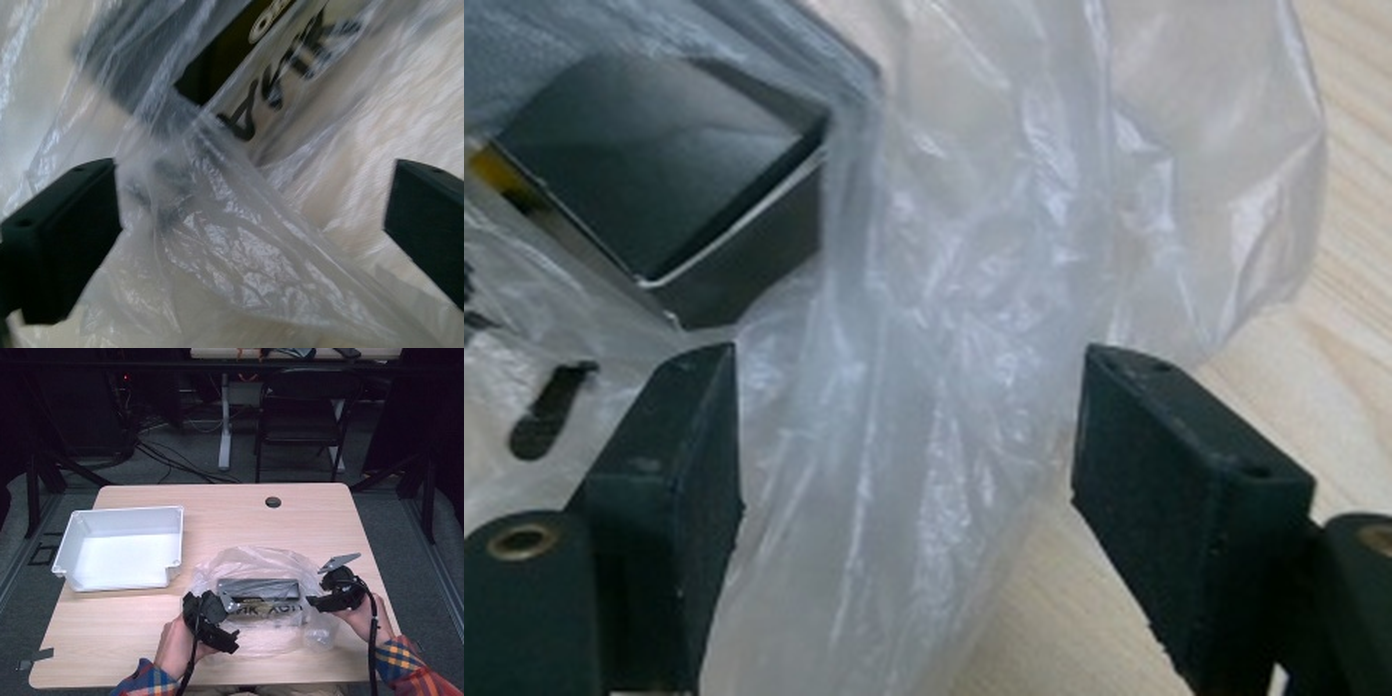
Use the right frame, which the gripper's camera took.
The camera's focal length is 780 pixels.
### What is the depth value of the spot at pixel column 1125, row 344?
I'd estimate 16.8 cm.

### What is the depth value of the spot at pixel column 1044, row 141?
I'd estimate 17.7 cm.

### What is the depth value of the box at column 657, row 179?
I'd estimate 13.5 cm.

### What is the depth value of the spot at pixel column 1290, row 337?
I'd estimate 17.3 cm.

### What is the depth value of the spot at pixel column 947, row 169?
I'd estimate 17.2 cm.

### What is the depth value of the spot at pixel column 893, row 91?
I'd estimate 17.6 cm.

